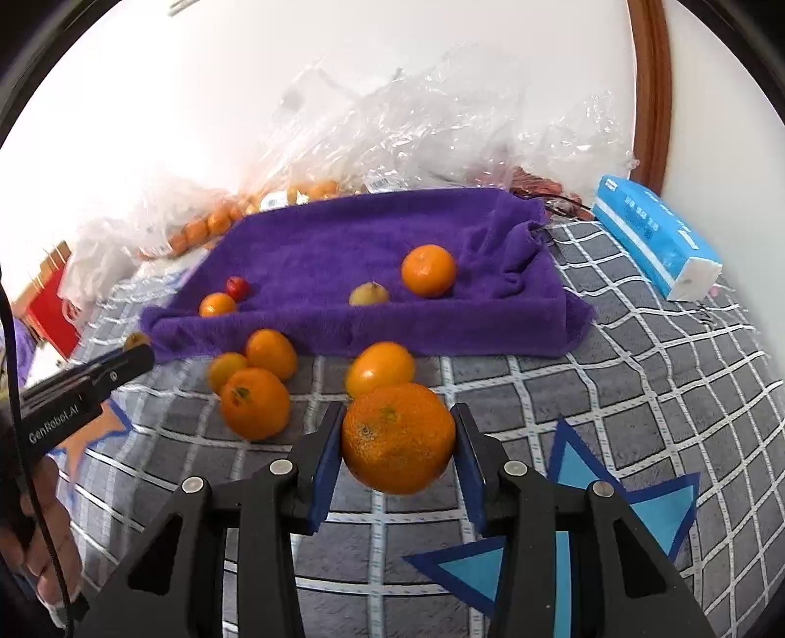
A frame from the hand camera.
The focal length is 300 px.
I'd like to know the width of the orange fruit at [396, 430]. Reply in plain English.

Close to 38 millimetres.

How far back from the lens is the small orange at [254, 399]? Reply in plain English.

147 millimetres from the camera.

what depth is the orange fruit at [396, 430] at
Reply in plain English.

92 millimetres from the camera.

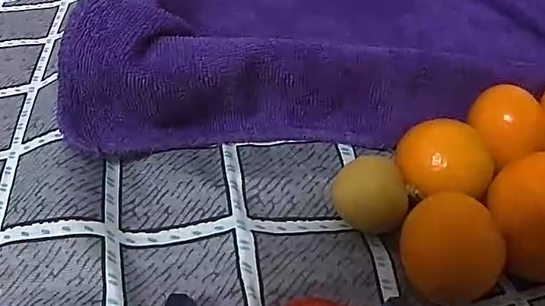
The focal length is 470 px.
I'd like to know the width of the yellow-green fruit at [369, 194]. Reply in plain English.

Close to 23 millimetres.

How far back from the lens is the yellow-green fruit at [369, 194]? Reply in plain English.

141 millimetres from the camera.

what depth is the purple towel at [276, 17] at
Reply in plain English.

221 millimetres from the camera.

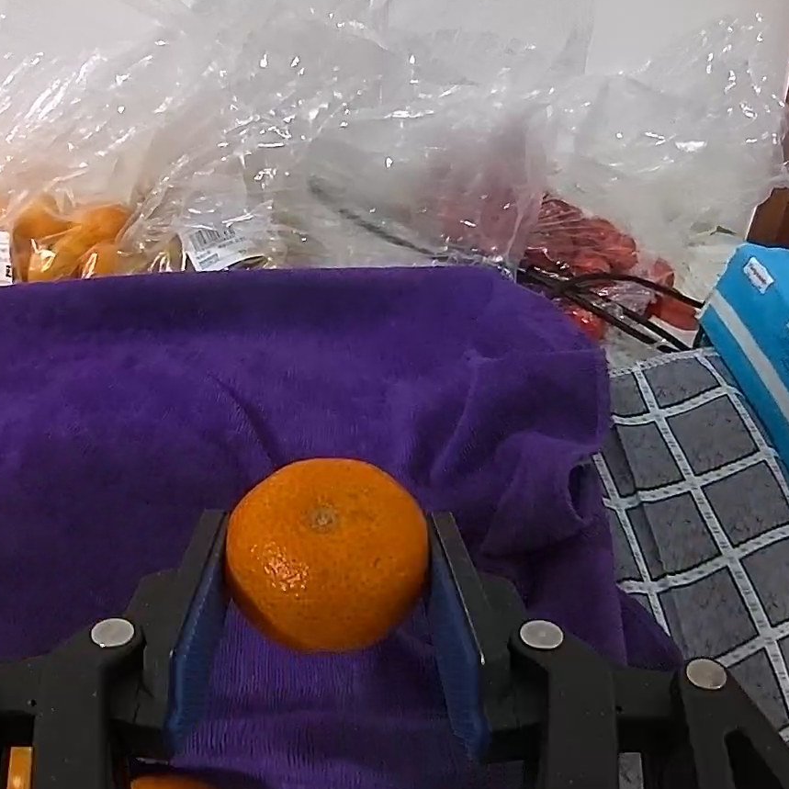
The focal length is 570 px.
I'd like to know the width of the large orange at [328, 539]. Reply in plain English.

Close to 37 millimetres.

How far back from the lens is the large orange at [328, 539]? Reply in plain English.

97 millimetres from the camera.

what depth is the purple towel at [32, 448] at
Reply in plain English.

231 millimetres from the camera.

